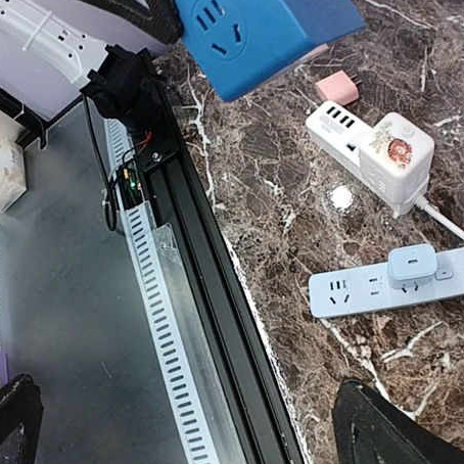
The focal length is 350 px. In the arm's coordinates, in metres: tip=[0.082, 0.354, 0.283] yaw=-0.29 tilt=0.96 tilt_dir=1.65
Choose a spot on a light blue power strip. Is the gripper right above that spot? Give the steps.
Light blue power strip: at (416, 276)
Spot straight below the gripper: (315, 373)
Error right in the picture ≈ 0.104 m
Error up in the picture ≈ 0.068 m
Picture right, in the arm's axes = (cos(yaw), sin(yaw)) = (cos(-0.29), sin(-0.29)) = (0.958, -0.286)
Picture up, in the arm's axes = (-sin(yaw), cos(yaw)) = (0.286, 0.958)
Move = error right · picture right + error up · picture up = 0.104 · (0.958, -0.286) + 0.068 · (0.286, 0.958) = (0.119, 0.035) m
Target = tip + move = (0.082, 0.354) + (0.119, 0.035) = (0.201, 0.389) m
Length of the move = √(0.119² + 0.035²) = 0.124 m
Lined up (within 0.02 m)? 0.124 ≥ 0.02, so no
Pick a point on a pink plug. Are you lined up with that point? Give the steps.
Pink plug: at (338, 89)
Spot straight below the gripper: (315, 373)
Error right in the picture ≈ 0.084 m
Error up in the picture ≈ 0.318 m
Picture right, in the arm's axes = (cos(yaw), sin(yaw)) = (cos(-0.29), sin(-0.29)) = (0.958, -0.286)
Picture up, in the arm's axes = (-sin(yaw), cos(yaw)) = (0.286, 0.958)
Move = error right · picture right + error up · picture up = 0.084 · (0.958, -0.286) + 0.318 · (0.286, 0.958) = (0.171, 0.281) m
Target = tip + move = (0.082, 0.354) + (0.171, 0.281) = (0.253, 0.635) m
Length of the move = √(0.171² + 0.281²) = 0.329 m
Lined up (within 0.02 m)? 0.329 ≥ 0.02, so no
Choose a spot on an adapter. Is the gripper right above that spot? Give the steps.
Adapter: at (250, 26)
Spot straight below the gripper: (315, 373)
Error right in the picture ≈ 0.035 m (measured parallel to the ground, though from here the point appears left of the landing spot)
Error up in the picture ≈ 0.126 m
Picture right, in the arm's axes = (cos(yaw), sin(yaw)) = (cos(-0.29), sin(-0.29)) = (0.958, -0.286)
Picture up, in the arm's axes = (-sin(yaw), cos(yaw)) = (0.286, 0.958)
Move = error right · picture right + error up · picture up = 0.035 · (0.958, -0.286) + 0.126 · (0.286, 0.958) = (0.070, 0.111) m
Target = tip + move = (0.082, 0.354) + (0.070, 0.111) = (0.152, 0.465) m
Length of the move = √(0.070² + 0.111²) = 0.131 m
Lined up (within 0.02 m)? 0.131 ≥ 0.02, so no
